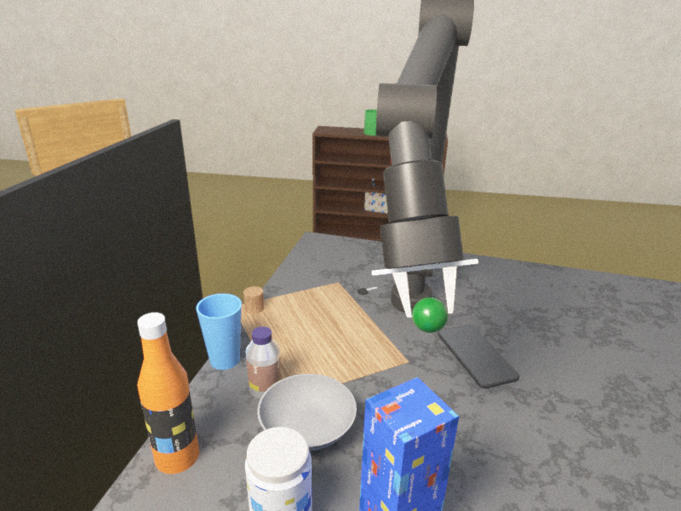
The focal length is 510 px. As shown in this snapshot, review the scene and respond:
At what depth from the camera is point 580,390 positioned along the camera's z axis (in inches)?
33.07

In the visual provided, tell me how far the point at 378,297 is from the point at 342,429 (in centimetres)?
38.6

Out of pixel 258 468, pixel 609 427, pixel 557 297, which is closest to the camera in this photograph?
pixel 258 468

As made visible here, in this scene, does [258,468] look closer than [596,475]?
Yes

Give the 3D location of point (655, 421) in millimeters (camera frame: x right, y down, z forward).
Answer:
(487, 256, 784)

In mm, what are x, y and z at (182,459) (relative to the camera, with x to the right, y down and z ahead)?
(-211, 272, 677)

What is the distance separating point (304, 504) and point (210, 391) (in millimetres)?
294

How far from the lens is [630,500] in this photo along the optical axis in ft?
2.171

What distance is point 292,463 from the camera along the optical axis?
56.3 centimetres

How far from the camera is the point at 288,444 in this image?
0.587m

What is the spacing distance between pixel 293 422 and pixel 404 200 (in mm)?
386

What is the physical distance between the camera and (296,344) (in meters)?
0.930

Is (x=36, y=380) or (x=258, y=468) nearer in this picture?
(x=258, y=468)

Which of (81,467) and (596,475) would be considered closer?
(596,475)

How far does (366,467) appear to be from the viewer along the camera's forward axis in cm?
59.2

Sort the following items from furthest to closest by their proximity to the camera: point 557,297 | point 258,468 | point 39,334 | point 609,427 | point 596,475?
point 557,297 → point 39,334 → point 609,427 → point 596,475 → point 258,468

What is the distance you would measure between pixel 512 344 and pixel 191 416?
58.8 centimetres

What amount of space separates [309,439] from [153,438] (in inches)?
8.42

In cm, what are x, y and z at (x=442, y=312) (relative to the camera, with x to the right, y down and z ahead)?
(12.0, 6.8, 59.8)

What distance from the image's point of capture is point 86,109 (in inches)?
84.45

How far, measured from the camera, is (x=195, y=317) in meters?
1.541

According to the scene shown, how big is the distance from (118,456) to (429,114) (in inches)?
45.00

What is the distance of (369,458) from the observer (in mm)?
579
